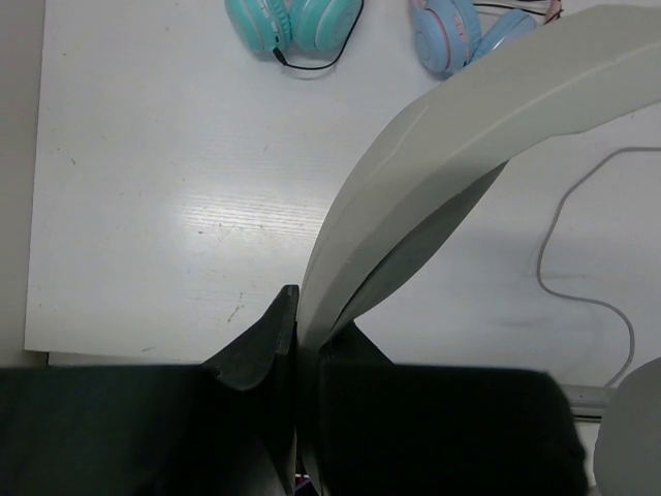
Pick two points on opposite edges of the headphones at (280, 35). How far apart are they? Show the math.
Physical size ≈ 12.8 cm
Edges: (240, 35), (349, 35)
Apparent size = 349 - 240 = 109 px
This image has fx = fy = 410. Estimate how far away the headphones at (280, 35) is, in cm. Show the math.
Depth = focal length × physical size / apparent size = 410 × 12.8 / 109 = 48.1 cm
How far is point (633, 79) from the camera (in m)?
0.061
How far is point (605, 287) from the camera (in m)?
0.503
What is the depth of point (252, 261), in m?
0.504
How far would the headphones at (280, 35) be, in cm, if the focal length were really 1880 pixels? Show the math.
Depth = focal length × physical size / apparent size = 1880 × 12.8 / 109 = 220.8 cm
